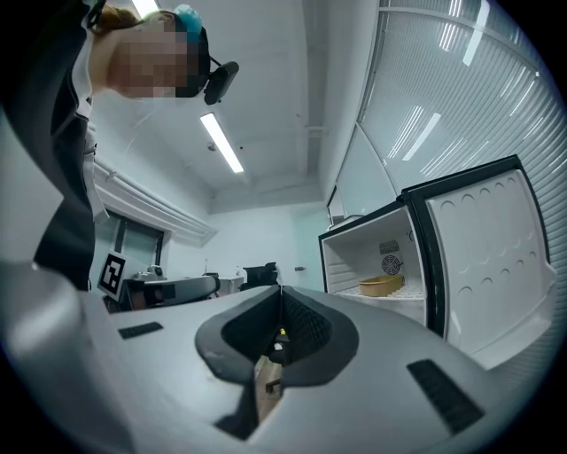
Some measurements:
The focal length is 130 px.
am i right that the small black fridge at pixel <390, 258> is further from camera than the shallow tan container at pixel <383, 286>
yep

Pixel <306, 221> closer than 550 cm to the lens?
yep

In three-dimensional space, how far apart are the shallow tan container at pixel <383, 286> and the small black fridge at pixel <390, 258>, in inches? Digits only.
6.9

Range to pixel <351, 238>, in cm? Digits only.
51.4

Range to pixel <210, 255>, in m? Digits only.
3.024

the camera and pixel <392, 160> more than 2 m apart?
nope

